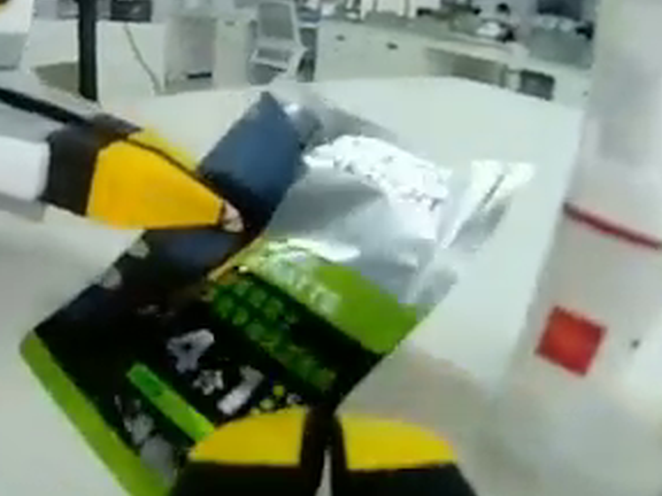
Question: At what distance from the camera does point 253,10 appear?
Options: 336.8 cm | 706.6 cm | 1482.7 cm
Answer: 336.8 cm

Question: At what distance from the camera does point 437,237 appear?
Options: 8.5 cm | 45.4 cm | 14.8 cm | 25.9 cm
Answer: 14.8 cm

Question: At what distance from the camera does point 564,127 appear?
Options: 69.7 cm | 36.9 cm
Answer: 69.7 cm

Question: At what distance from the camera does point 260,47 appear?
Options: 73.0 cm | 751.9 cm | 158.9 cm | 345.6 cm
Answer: 345.6 cm

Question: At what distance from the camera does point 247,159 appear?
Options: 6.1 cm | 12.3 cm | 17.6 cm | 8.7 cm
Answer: 17.6 cm

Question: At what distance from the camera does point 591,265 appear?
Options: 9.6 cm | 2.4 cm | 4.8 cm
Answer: 9.6 cm

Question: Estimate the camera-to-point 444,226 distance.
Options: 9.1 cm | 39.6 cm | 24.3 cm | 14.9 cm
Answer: 14.9 cm

